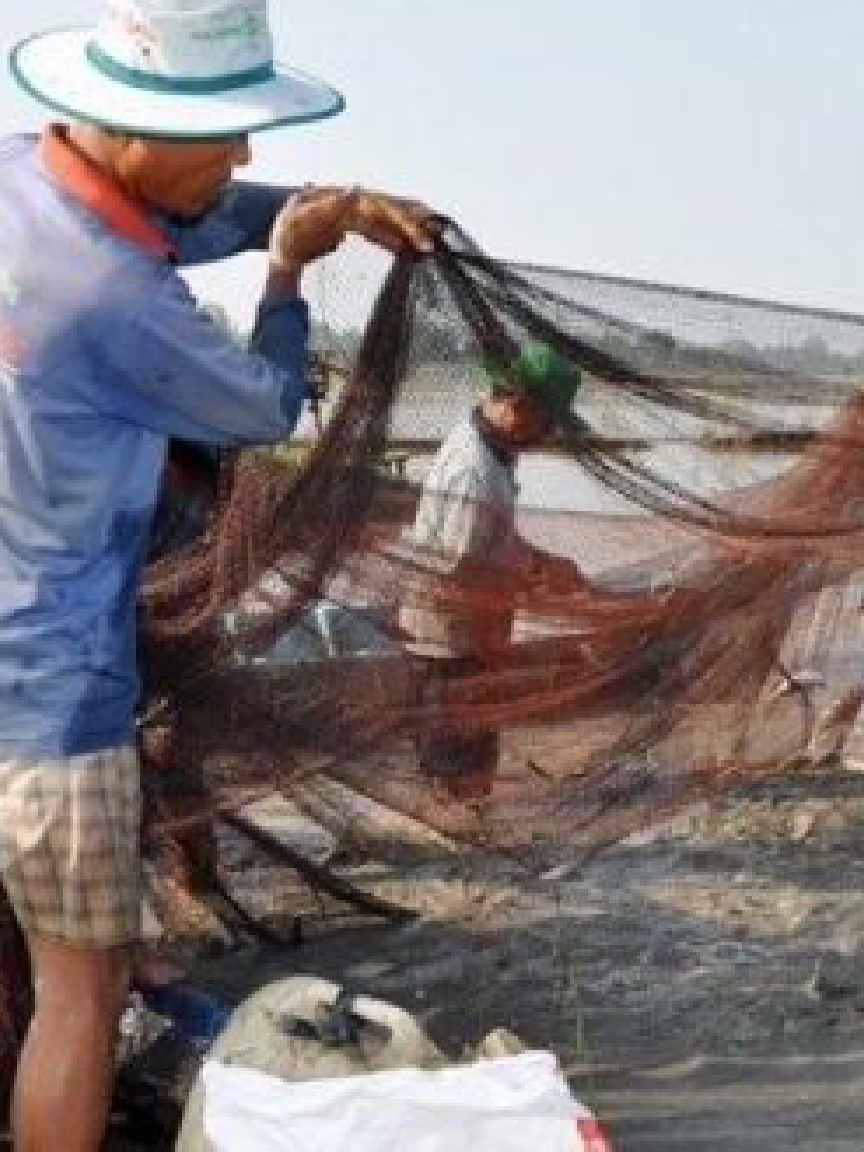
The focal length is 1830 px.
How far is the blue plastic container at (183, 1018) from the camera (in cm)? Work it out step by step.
Edge pixels: (142, 986), (210, 1046)
Actual span ≈ 19.7 cm
Apparent span = √((210 − 142)² + (1046 − 986)²) = 91 px
Distance from the camera = focal length × actual span / apparent span = 1830 × 19.7 / 91 = 396.2 cm
